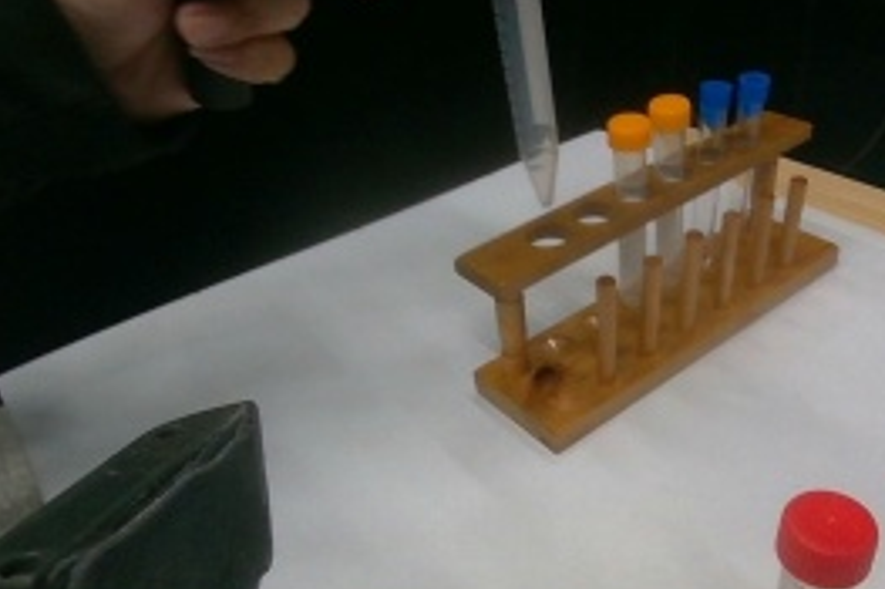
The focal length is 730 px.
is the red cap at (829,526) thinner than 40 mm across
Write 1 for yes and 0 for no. 1
